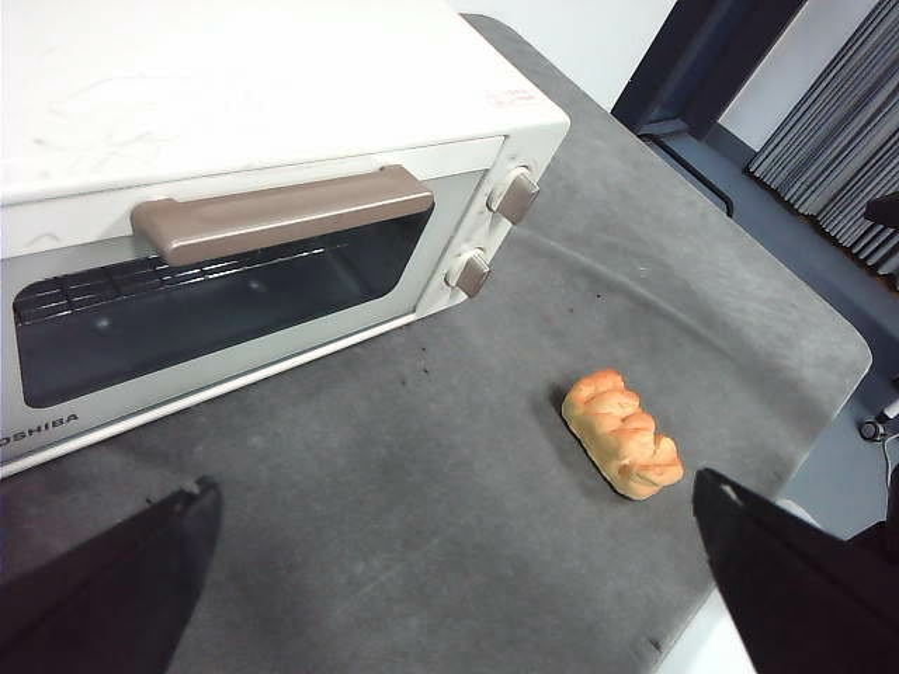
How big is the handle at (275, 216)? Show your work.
Real span ~ 13.3 cm
Edges: (141, 236), (432, 193)
Span in the image = sqrt((432 - 141)**2 + (236 - 193)**2) = 294 px
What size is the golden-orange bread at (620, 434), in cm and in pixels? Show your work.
Real span ~ 10.2 cm
Edges: (578, 381), (661, 487)
Span in the image = sqrt((661 - 578)**2 + (487 - 381)**2) = 135 px
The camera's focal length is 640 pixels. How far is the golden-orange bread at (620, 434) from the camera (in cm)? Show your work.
Depth = focal length * real span / span in the image = 640 * 10.2 / 135 = 48.4 cm
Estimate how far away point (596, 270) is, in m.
0.695
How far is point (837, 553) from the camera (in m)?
0.086
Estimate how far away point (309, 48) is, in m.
0.332
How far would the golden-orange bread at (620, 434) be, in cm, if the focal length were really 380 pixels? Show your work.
Depth = focal length * real span / span in the image = 380 * 10.2 / 135 = 28.7 cm
